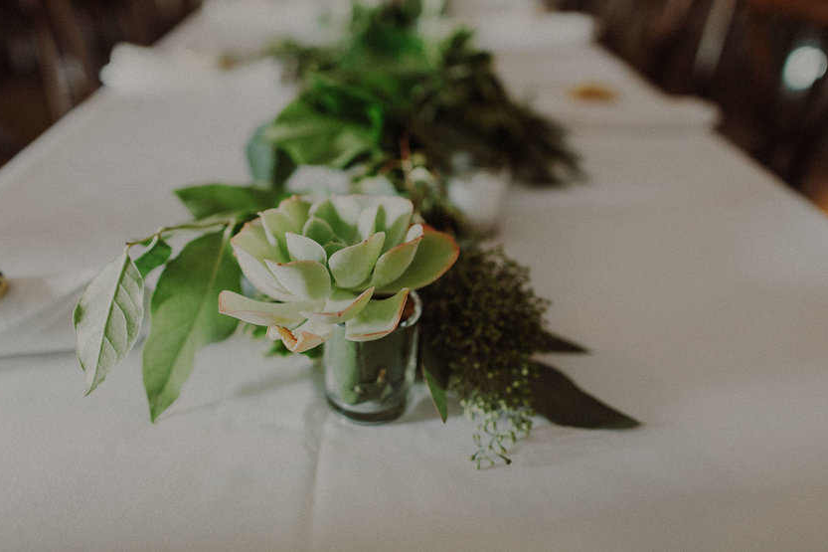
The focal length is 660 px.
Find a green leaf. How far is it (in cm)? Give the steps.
Pixel: (186, 315)
Edge pixels: (152, 419), (220, 232)
Size in the image = sqrt((220 - 152)^2 + (419 - 232)^2) = 199 px
Physical size ≈ 10.4 cm
Depth = focal length * physical size / size in the image = 660 * 10.4 / 199 = 34.5 cm
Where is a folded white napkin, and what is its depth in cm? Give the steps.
Pixel: (626, 110)
Edge pixels: (533, 104), (718, 114)
Size in the image = sqrt((718 - 533)^2 + (114 - 104)^2) = 185 px
Physical size ≈ 21.2 cm
Depth = focal length * physical size / size in the image = 660 * 21.2 / 185 = 75.6 cm
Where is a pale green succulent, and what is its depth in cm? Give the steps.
Pixel: (335, 267)
Edge pixels: (222, 292), (454, 241)
Size in the image = sqrt((454 - 222)^2 + (292 - 241)^2) = 238 px
Physical size ≈ 11.1 cm
Depth = focal length * physical size / size in the image = 660 * 11.1 / 238 = 30.8 cm
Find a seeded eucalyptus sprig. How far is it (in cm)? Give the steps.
Pixel: (500, 355)
Edge pixels: (448, 272), (564, 425)
Size in the image = sqrt((564 - 448)^2 + (425 - 272)^2) = 192 px
Physical size ≈ 10.4 cm
Depth = focal length * physical size / size in the image = 660 * 10.4 / 192 = 35.8 cm
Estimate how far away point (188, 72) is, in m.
0.816
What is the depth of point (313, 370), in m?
0.395
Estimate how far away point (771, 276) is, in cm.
48.0
